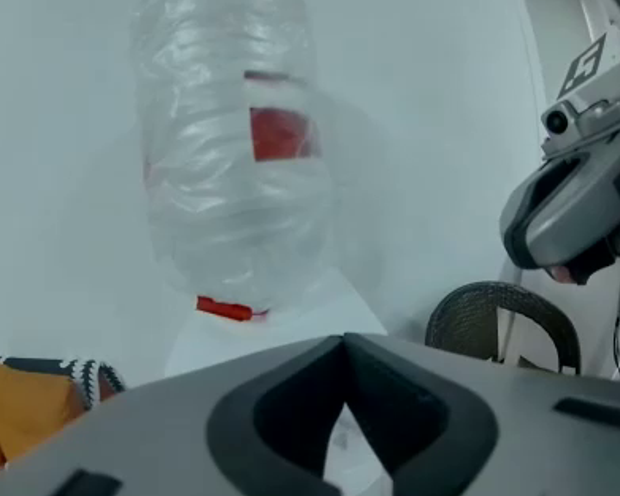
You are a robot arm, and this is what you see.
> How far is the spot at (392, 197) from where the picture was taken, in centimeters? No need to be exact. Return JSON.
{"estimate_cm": 58}
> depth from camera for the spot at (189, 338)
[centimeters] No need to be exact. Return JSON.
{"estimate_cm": 35}
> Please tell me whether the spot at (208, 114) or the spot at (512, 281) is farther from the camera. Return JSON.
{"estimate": "spot at (512, 281)"}
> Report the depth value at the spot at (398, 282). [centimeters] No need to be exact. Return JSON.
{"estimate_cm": 66}
